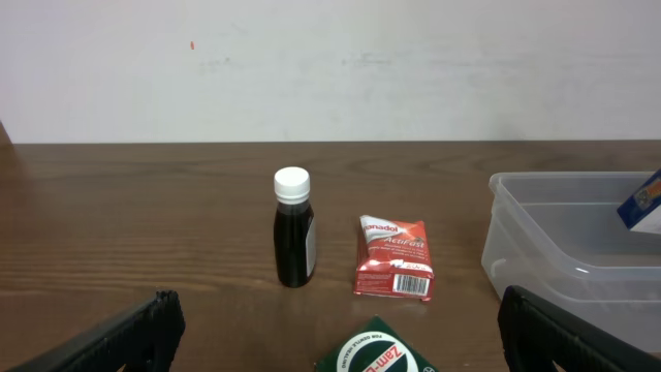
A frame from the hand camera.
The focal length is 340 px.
- Hit the blue box at [638, 211] sideways toward the nearest side edge of the frame. Which way is that, right or left?
- right
- Scanning the photo from its right edge to its left, does the centre come before or after the container at [595, 287]?
- after
- To move the blue box at [638, 211] farther from the middle of the picture, which way would it have to go, left or right?
- right
